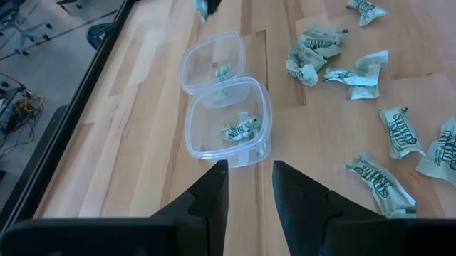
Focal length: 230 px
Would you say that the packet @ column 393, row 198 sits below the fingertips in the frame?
Yes.
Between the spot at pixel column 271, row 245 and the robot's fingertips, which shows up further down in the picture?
The spot at pixel column 271, row 245.
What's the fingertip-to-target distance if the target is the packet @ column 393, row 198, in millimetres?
142 mm.
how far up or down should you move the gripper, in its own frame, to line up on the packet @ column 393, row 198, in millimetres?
Down by 56 mm.
